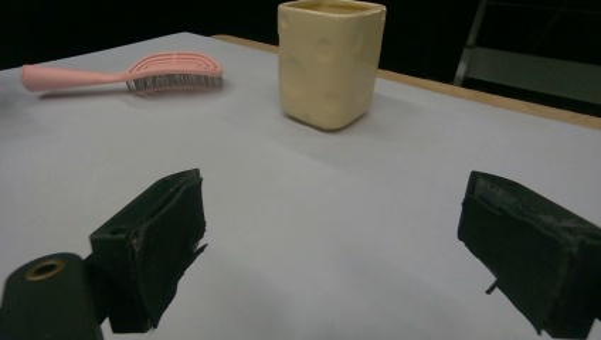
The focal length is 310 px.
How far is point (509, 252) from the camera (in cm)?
7.5
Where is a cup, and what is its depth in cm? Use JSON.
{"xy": [329, 64], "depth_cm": 27.0}
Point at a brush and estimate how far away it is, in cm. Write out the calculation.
Position in the image: (143, 74)
Edges: (22, 82), (220, 68)
Size in pixels = sqrt((220 - 22)**2 + (82 - 68)**2) = 198 px
Actual size ~ 22.4 cm
Distance from the camera = focal length * actual size / size in pixels = 310 * 22.4 / 198 = 35.1 cm
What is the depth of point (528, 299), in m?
0.070
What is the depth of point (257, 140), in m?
0.301
